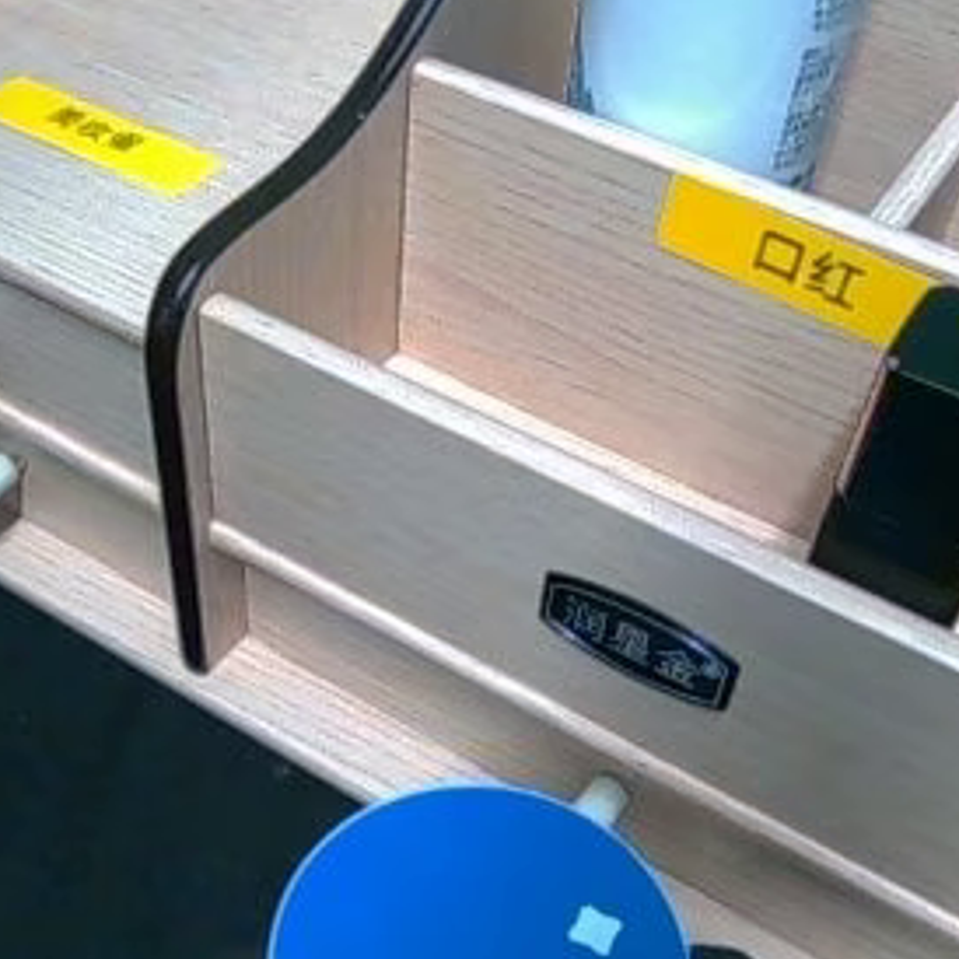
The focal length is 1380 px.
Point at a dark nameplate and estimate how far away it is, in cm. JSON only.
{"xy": [589, 617], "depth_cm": 19.5}
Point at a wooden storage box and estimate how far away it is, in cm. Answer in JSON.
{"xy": [180, 85], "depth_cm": 26.2}
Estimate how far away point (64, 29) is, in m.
0.27
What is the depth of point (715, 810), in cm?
20.4
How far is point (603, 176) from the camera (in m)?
0.22
